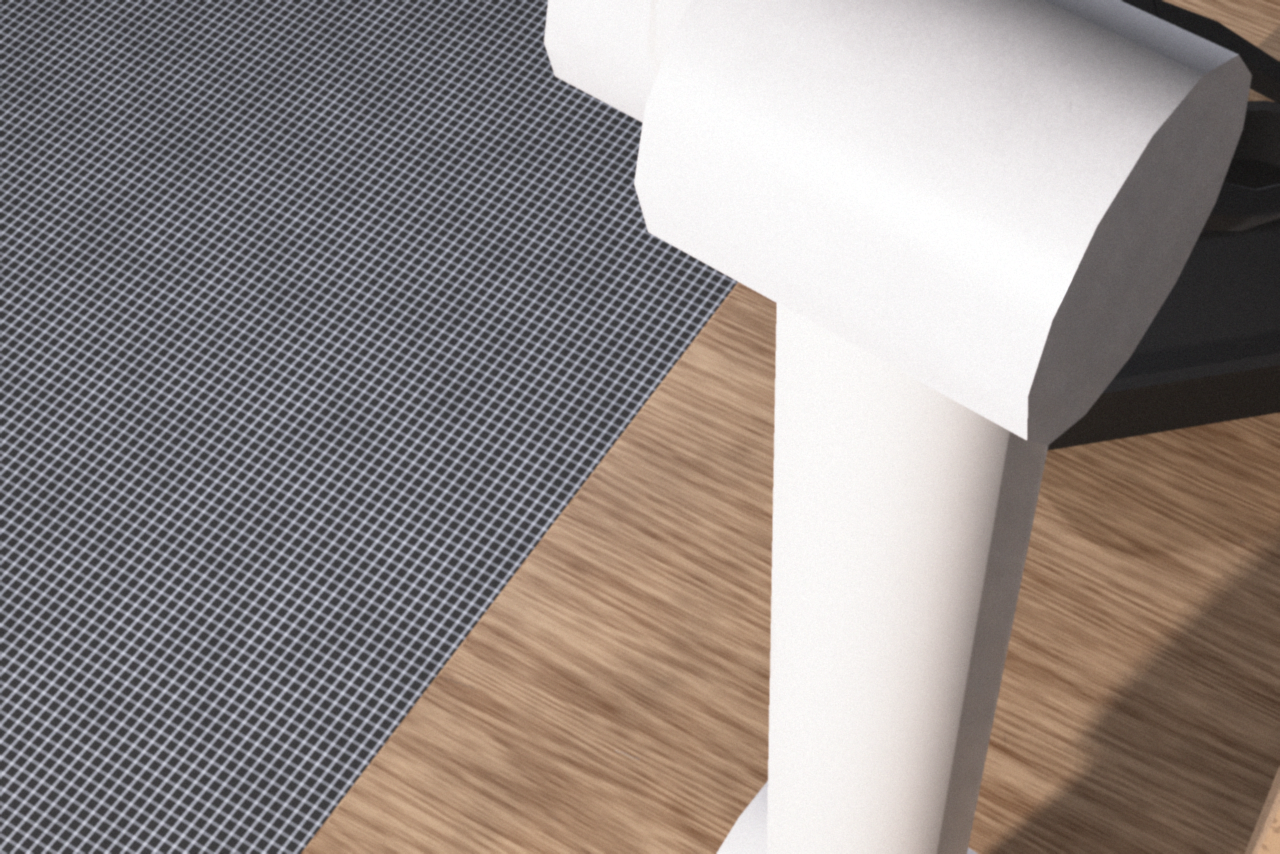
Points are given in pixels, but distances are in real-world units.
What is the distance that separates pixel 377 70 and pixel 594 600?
5.374 feet

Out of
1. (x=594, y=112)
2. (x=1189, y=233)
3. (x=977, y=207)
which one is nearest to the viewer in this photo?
(x=977, y=207)

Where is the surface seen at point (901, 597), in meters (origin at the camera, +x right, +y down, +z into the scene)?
(0.060, 0.039, 0.508)

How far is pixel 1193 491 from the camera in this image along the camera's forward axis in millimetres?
1045

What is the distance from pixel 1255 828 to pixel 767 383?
31.8 centimetres

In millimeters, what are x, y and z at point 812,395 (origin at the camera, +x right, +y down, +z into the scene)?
(36, -7, 463)

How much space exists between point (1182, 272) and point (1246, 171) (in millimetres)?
83

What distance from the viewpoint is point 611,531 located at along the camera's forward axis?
1.035 metres

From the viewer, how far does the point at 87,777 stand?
2.001 m

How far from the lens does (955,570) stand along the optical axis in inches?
19.71

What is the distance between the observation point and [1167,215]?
1.361 feet

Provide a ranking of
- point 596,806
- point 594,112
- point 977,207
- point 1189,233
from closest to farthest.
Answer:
1. point 977,207
2. point 1189,233
3. point 596,806
4. point 594,112

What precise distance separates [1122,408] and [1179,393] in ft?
0.091

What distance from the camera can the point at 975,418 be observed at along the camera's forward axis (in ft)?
1.479

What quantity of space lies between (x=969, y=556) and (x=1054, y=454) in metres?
0.575

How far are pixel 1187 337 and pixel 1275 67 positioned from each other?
0.291m

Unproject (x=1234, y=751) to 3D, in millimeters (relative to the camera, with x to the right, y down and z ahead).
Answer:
(260, 142, 961)

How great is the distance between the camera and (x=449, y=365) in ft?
7.493

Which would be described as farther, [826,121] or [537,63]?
[537,63]

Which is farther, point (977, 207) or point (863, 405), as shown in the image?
point (863, 405)

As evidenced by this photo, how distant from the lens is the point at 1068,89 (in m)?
0.383

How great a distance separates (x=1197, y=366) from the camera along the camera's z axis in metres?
1.039
